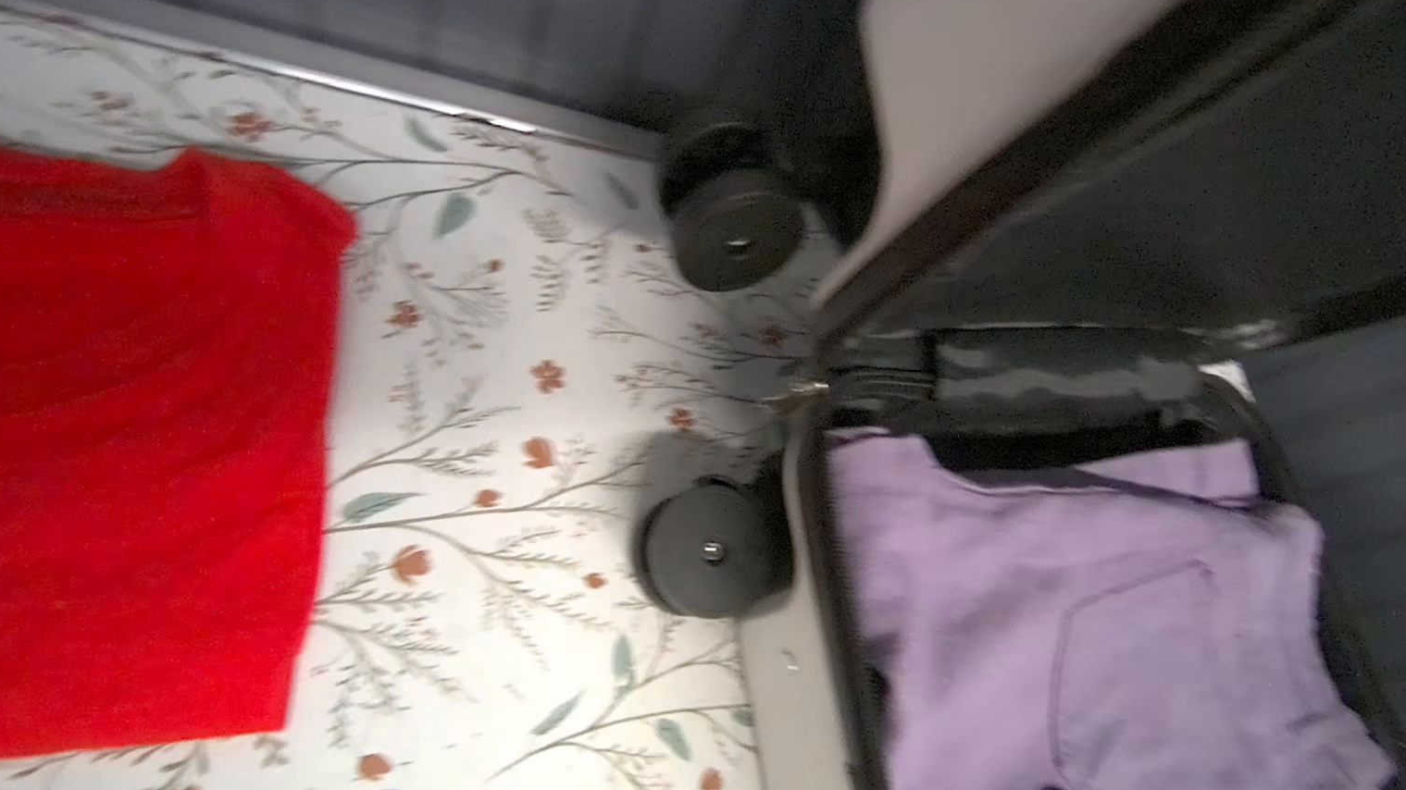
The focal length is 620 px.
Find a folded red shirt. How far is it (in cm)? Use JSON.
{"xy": [67, 450], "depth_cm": 22.0}
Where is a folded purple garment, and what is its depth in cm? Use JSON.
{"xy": [1122, 644], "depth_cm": 32.4}
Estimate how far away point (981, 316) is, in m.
0.29
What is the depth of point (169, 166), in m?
0.26
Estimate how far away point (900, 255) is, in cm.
19.0
